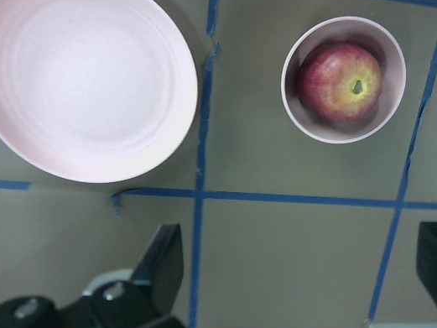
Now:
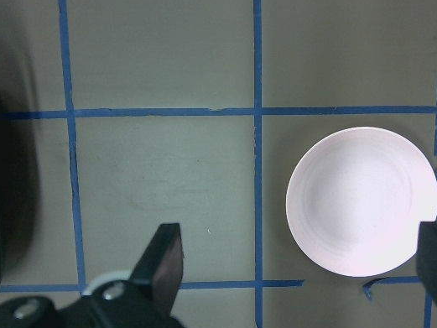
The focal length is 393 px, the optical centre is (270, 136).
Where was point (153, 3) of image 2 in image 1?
out of view
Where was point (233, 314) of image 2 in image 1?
out of view
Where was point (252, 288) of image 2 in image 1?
out of view
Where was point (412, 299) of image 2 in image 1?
[175, 215]
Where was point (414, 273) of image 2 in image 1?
[178, 185]
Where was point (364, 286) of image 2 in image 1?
[112, 196]
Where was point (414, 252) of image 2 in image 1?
[169, 158]
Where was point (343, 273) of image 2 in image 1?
[68, 176]
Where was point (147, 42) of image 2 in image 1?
out of view
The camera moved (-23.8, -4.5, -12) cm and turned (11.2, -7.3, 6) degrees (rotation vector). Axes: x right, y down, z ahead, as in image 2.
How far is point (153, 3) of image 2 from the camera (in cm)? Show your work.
Match in image 1: out of view, so can't triangulate
Depth ≈ 48.7 cm
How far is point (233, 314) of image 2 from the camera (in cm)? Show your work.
Match in image 1: out of view, so can't triangulate
Depth ≈ 54.6 cm
